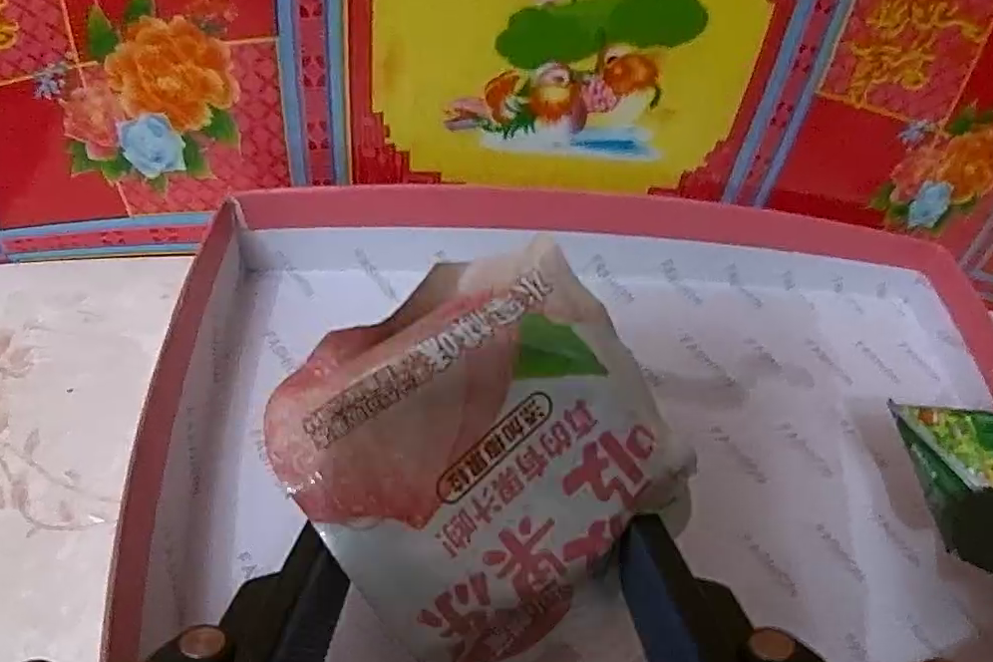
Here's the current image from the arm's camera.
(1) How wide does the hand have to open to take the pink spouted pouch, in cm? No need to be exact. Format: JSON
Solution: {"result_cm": 7}
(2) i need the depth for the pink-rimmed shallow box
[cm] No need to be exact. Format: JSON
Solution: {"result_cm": 20}
